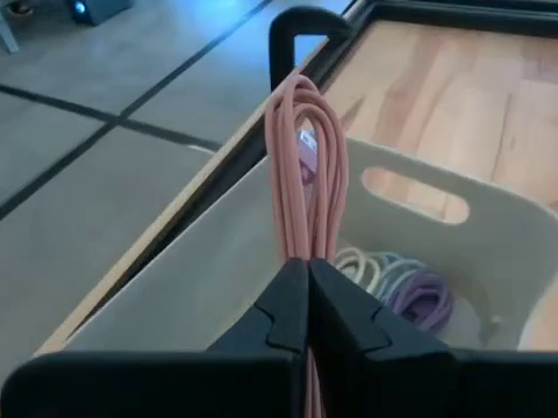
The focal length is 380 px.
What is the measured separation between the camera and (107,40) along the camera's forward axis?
284.9 cm

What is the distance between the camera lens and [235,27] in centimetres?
283.6

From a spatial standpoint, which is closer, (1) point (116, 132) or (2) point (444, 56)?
(2) point (444, 56)

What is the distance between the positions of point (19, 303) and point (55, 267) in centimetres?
16.5

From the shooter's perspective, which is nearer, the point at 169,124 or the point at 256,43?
the point at 169,124

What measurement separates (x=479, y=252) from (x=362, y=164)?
0.249 feet

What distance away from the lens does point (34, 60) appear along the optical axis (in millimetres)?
2682

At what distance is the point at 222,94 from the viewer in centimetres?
217.6

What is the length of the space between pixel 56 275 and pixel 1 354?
300 mm

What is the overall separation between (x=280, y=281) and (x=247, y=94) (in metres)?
2.18

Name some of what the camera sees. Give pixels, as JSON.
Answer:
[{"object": "pink cable", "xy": [299, 163]}]

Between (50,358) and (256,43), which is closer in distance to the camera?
(50,358)

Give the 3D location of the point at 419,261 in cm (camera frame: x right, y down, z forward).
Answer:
(8.2, 3.1, 22.0)

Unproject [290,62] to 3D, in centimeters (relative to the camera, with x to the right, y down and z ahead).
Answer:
(1.4, -18.4, 47.2)

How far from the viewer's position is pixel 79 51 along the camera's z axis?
108.09 inches

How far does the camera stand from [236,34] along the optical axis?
9.029 ft

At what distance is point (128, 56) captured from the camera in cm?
263.2

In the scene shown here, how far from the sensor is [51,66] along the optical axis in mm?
2603
